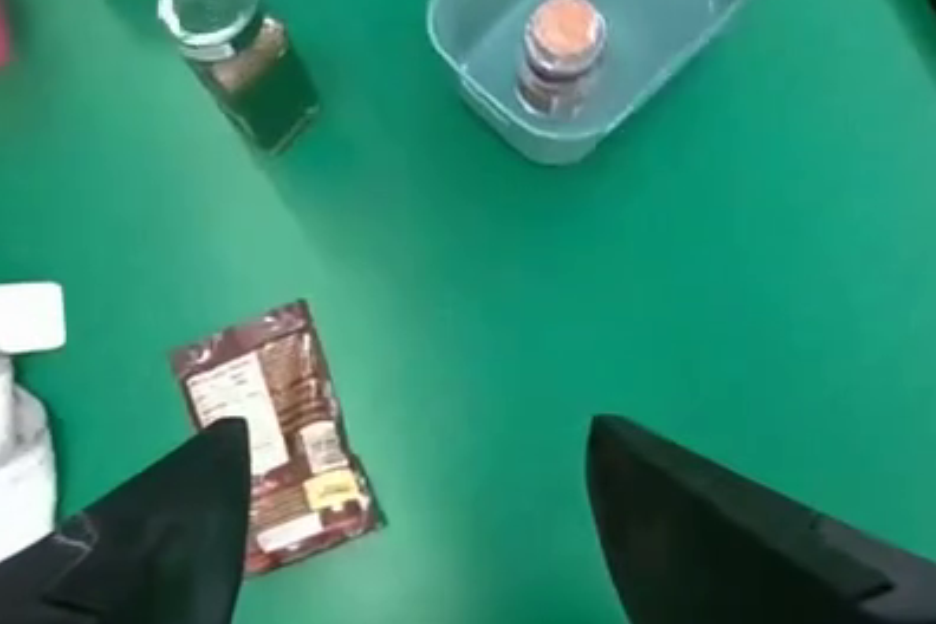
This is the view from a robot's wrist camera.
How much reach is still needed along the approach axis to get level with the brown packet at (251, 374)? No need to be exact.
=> 27 cm
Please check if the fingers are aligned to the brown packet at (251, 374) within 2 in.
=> nope
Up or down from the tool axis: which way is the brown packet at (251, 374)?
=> down
